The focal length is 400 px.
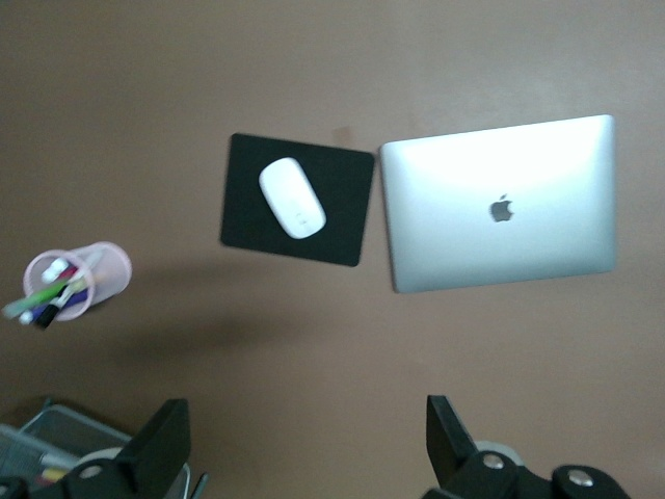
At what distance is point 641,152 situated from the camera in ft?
1.73

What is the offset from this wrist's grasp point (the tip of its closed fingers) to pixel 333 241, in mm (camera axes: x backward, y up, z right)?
(-409, 80, 6)

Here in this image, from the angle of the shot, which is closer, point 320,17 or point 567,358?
point 320,17

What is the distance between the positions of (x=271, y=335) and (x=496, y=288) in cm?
33.3

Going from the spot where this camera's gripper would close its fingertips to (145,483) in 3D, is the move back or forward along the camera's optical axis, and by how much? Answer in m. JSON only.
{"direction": "back", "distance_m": 0.048}

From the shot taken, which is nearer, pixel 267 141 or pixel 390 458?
pixel 267 141

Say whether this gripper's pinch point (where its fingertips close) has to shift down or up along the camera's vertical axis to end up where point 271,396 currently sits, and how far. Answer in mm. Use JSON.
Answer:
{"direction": "down", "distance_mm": 158}

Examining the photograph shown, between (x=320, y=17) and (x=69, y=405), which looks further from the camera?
(x=69, y=405)

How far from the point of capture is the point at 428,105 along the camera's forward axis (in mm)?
535

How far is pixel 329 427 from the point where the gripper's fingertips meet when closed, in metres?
0.50

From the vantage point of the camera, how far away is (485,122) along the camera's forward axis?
534mm

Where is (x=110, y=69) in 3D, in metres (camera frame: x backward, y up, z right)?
(-0.551, 0.255, -0.311)

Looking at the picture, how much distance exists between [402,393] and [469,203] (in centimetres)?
29.7

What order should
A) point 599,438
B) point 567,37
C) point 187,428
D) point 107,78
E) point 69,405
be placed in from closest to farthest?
point 187,428 < point 567,37 < point 107,78 < point 599,438 < point 69,405

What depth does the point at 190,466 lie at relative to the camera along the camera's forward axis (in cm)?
65.0

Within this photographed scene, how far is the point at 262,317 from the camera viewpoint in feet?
1.97

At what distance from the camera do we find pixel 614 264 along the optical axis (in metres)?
0.55

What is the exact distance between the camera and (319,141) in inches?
21.70

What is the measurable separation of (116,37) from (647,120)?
2.348 ft

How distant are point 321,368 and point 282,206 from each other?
0.821 feet

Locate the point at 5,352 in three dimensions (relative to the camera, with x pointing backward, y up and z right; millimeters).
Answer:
(-634, -157, -524)

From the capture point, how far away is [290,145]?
0.55 m

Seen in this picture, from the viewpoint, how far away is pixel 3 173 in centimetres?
58.5

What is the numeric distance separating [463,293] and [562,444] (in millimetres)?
284

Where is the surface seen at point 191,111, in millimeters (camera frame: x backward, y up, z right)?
(-554, 197, -199)

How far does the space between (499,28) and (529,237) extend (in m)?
0.28

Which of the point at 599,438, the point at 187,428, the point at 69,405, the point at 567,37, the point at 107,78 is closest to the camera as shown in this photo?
the point at 187,428
